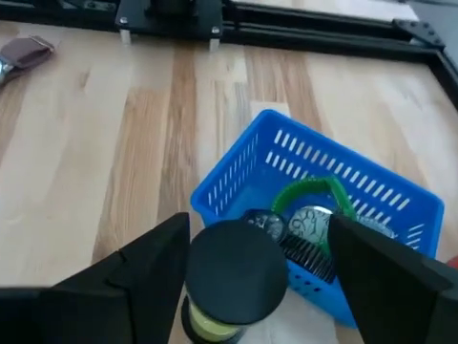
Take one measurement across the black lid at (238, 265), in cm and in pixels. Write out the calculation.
True size ≈ 4.3 cm
Edge pixels: (231, 324), (244, 221)
Size in the image = √((244 - 231)² + (324 - 221)²) = 104 px
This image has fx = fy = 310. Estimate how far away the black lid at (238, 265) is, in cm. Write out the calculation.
Depth = focal length · true size / size in the image = 310 · 4.3 / 104 = 12.8 cm
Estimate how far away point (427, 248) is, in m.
0.203
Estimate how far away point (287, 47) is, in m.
0.409
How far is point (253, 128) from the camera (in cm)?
24.2
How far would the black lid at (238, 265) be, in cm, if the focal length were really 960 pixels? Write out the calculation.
Depth = focal length · true size / size in the image = 960 · 4.3 / 104 = 39.7 cm
